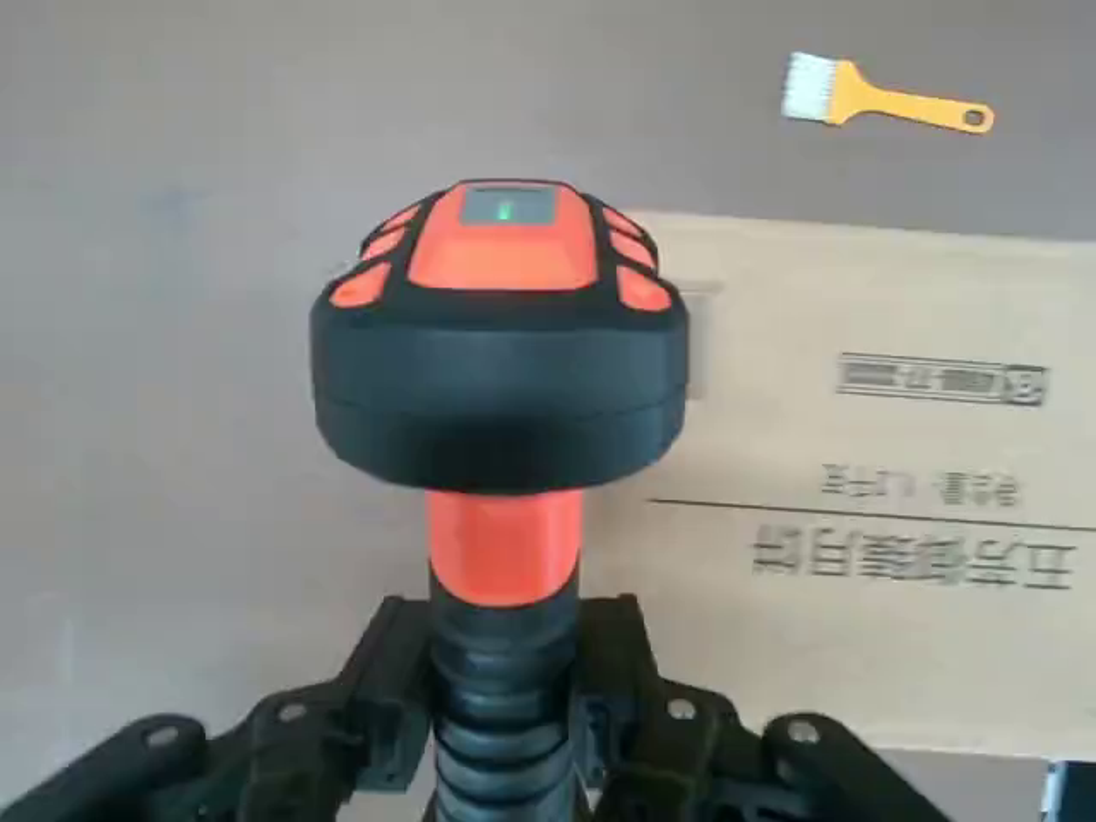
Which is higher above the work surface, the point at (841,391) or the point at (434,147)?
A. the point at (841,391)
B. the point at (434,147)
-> A
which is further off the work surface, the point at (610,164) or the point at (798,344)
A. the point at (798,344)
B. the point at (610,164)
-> A
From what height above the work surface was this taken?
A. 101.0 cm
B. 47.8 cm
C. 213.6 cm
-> B
